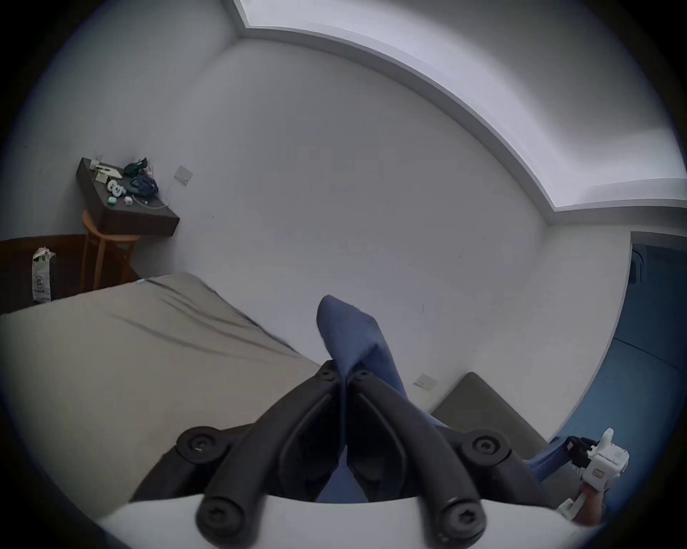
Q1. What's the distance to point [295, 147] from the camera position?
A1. 39.7 in

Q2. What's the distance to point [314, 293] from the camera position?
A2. 43.9 in

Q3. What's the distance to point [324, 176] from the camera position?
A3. 40.8 in

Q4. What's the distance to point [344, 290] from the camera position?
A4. 43.8 in

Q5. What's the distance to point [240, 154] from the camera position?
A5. 39.5 in

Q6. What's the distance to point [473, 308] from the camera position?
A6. 45.2 in

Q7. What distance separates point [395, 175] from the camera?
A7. 41.0 in

